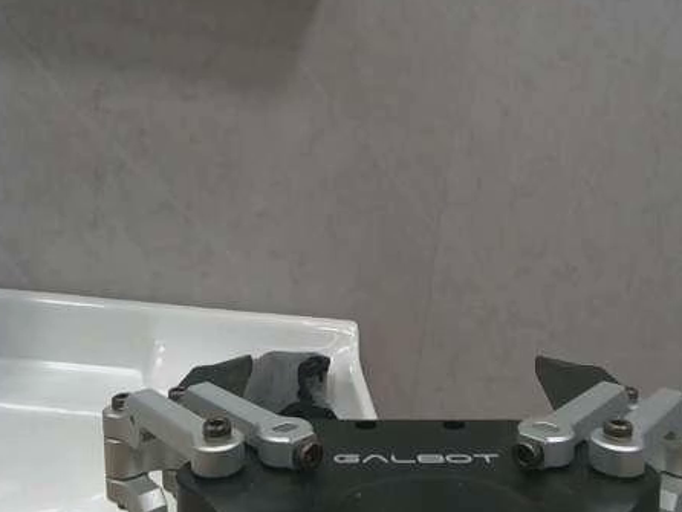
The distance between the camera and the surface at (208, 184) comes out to 64.6 centimetres.
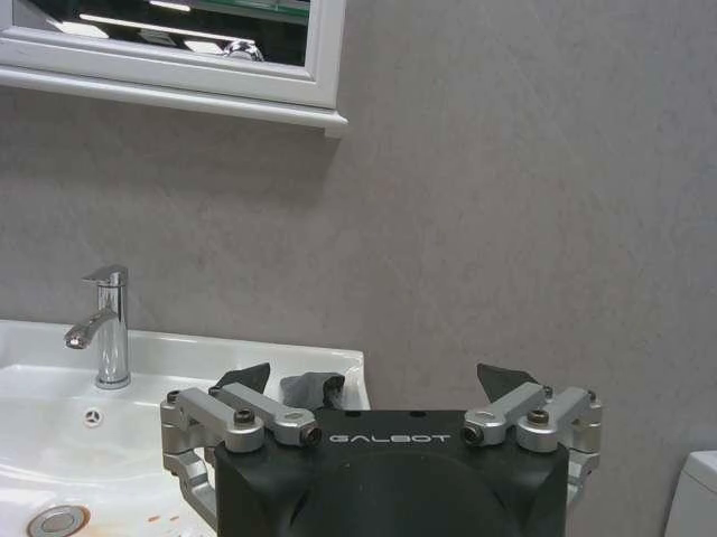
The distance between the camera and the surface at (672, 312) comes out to 80.7 centimetres.
